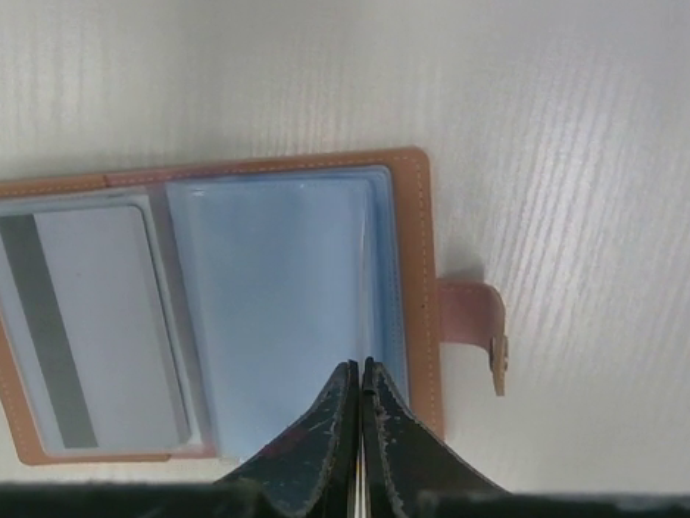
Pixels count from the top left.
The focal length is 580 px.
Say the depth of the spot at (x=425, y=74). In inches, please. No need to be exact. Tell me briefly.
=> The distance from the camera to the spot at (x=425, y=74) is 7 inches.
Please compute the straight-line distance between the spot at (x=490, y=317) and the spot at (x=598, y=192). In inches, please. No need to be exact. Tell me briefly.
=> Going straight from the spot at (x=490, y=317) to the spot at (x=598, y=192) covers 2 inches.
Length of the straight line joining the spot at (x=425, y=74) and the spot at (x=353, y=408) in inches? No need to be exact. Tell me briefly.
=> Straight-line distance, the spot at (x=425, y=74) to the spot at (x=353, y=408): 4 inches.
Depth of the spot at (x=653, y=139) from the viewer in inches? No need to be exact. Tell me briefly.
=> In this image, the depth of the spot at (x=653, y=139) is roughly 7 inches.
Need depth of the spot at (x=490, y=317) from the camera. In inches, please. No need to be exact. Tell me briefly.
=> Along the camera's viewing axis, the spot at (x=490, y=317) is 7 inches out.
